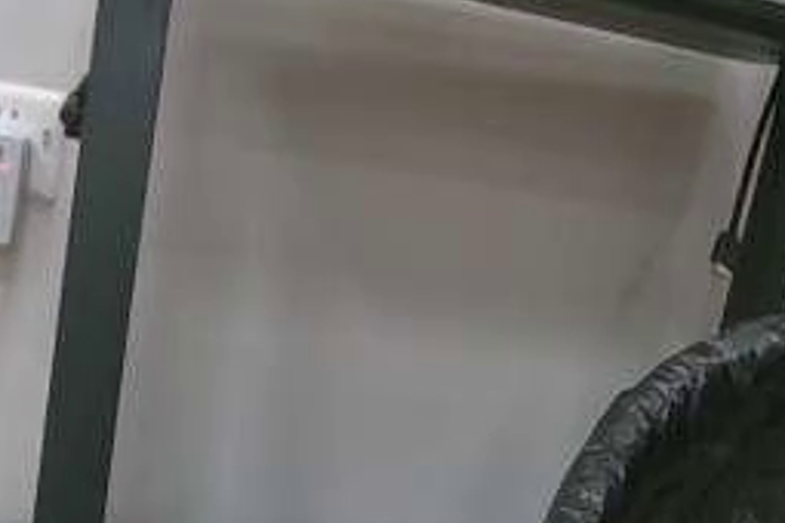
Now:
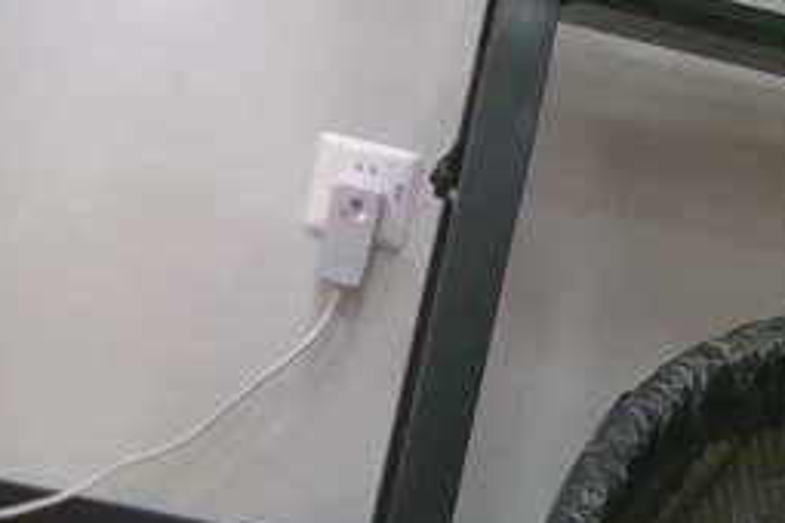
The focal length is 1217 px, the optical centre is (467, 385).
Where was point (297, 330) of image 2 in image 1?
out of view
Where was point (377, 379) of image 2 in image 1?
[43, 347]
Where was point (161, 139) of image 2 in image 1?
out of view
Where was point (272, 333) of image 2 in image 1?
out of view
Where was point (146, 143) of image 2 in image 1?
out of view
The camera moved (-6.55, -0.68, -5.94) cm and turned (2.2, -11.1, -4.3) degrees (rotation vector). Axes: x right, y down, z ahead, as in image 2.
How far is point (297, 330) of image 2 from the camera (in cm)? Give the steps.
Match in image 1: out of view, so can't triangulate
Estimated depth ≈ 108.3 cm
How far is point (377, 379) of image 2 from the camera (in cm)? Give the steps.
Match in image 1: (43, 347)
Lens distortion: small
Corrected for the turn = (43, 347) rotated by (-2.2, 11.1, 4.3) degrees = (296, 373)
Shift in x = 296 − 377 = -81 px
Pixels from centre = 296 − 467 = -171 px
Depth = (focal length × move right − pixels from centre × move ahead) / shift = (1217 × (-6.55) − (-171) × (-5.94)) / (-81) = (-7971.35 − 1015.74) / (-81) = -8987.09 / (-81) = 111.0 cm
